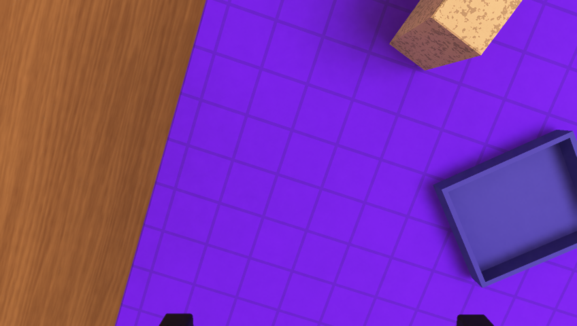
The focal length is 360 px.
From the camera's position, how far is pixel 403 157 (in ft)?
1.039

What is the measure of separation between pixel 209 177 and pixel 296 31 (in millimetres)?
146

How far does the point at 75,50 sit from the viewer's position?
3.579 feet

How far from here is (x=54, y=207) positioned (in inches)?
45.91

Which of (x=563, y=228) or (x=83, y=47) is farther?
(x=83, y=47)

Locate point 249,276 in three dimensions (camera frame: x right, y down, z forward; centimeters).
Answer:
(-3.6, 10.6, 33.4)

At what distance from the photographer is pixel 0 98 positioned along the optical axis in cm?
111.3

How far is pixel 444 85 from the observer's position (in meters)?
0.307

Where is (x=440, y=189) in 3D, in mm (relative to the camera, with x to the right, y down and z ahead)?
(129, 22, 304)

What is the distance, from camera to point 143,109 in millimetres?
1118

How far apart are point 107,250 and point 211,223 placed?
40.91 inches

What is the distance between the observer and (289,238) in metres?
0.328

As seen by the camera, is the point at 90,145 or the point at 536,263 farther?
the point at 90,145

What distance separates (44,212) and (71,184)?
13.4 centimetres

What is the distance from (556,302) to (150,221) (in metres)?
0.385

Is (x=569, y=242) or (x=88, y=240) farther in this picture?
(x=88, y=240)

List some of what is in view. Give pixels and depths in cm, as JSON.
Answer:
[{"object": "tray", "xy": [515, 207], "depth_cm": 32.0}]

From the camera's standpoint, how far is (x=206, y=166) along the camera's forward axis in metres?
0.318
